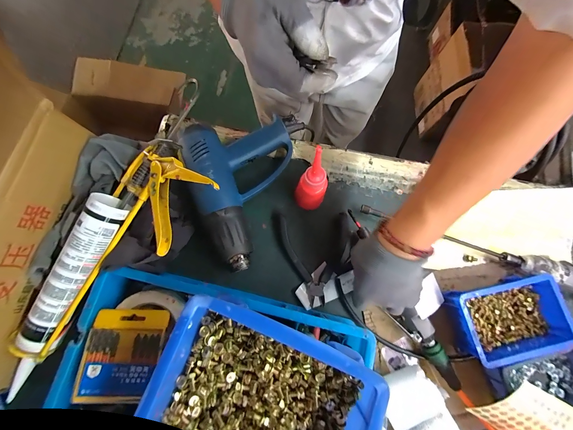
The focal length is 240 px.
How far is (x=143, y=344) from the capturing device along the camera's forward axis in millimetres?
312

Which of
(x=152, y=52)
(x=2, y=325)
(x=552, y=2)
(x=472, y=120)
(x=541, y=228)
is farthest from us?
(x=152, y=52)

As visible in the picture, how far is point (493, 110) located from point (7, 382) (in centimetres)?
68.1

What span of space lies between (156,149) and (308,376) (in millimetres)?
339

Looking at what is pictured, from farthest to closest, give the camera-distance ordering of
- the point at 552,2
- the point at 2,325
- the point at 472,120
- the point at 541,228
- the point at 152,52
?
the point at 152,52 → the point at 541,228 → the point at 2,325 → the point at 472,120 → the point at 552,2

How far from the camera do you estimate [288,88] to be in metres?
0.234

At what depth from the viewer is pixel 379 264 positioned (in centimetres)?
29.4

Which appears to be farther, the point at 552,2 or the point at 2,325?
the point at 2,325

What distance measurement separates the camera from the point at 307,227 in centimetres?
43.1

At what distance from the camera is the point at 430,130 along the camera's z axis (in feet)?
4.058

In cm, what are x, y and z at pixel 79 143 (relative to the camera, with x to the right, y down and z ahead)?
(-29.6, -10.2, 34.8)

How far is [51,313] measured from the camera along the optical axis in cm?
30.7

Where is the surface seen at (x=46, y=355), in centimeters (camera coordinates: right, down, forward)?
(-30.8, 18.0, 31.3)

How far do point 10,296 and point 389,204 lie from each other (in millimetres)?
565

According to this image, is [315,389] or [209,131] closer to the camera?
[315,389]

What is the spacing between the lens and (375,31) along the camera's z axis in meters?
0.412

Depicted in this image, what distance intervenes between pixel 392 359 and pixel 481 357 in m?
0.114

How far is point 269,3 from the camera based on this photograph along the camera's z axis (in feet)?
0.695

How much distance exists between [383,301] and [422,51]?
1715mm

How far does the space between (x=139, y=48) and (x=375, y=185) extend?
1.588 meters

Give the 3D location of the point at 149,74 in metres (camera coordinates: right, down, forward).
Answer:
(-0.624, -0.639, 1.109)

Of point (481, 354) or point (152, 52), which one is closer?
point (481, 354)

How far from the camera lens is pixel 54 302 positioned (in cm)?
30.6
